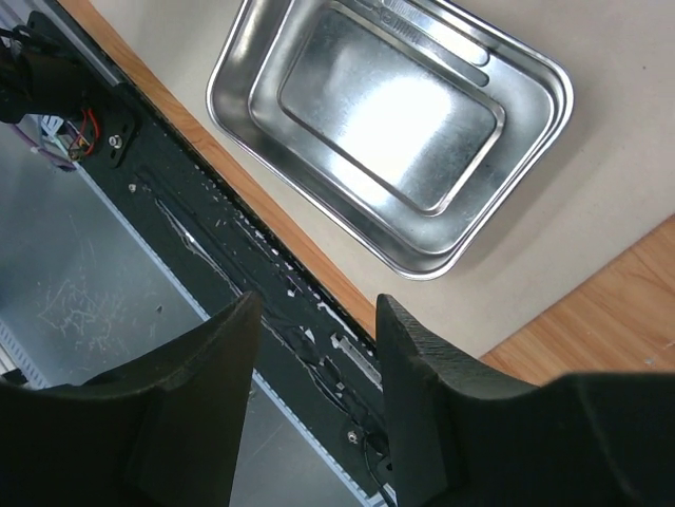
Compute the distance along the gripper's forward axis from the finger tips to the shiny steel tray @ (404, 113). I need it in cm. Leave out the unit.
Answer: 19.8
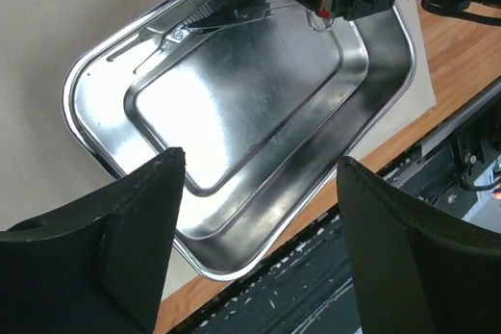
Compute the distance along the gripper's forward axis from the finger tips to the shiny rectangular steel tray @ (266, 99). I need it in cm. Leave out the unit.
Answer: 10.9
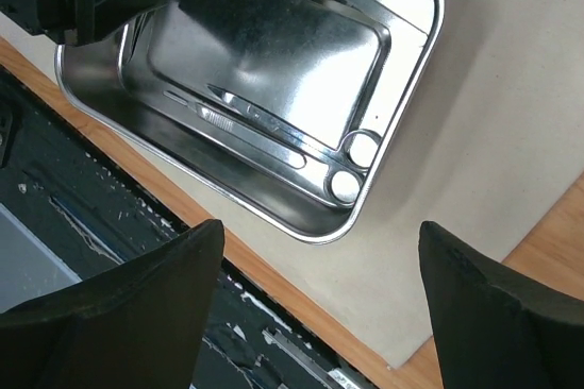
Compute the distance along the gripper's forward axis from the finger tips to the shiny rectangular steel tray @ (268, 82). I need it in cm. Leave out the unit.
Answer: 14.5
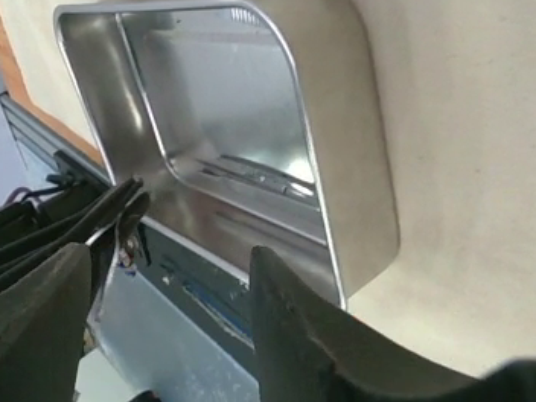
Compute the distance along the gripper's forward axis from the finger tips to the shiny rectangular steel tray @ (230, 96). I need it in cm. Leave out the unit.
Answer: 17.7
